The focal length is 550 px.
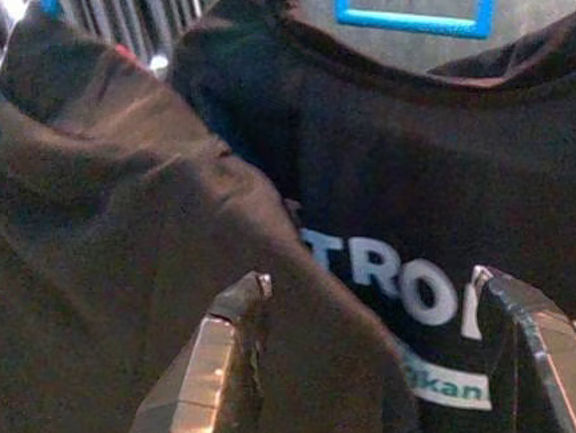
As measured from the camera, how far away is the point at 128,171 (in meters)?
0.216

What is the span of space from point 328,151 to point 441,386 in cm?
12.7

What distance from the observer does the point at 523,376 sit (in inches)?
3.19

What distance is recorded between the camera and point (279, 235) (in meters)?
0.196

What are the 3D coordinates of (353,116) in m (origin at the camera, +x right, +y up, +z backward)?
(0.030, 0.046, -0.247)

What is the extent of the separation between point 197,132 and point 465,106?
0.113 m

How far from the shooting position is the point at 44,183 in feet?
0.745

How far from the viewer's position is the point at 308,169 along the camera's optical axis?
272 mm

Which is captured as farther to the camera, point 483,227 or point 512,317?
point 483,227

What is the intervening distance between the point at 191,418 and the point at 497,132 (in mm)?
181

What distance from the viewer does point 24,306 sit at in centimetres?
26.0

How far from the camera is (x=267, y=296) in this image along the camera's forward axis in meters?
0.108

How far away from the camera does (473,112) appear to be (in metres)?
0.219

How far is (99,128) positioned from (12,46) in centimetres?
5.4

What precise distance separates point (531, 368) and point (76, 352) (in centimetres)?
22.7

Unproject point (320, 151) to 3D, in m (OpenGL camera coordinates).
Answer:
(0.016, 0.032, -0.264)

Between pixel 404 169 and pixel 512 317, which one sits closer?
pixel 512 317

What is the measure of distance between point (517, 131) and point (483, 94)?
21 mm

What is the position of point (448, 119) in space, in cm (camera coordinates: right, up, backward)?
(6.8, 4.1, -22.5)

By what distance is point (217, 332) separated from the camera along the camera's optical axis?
0.287 feet
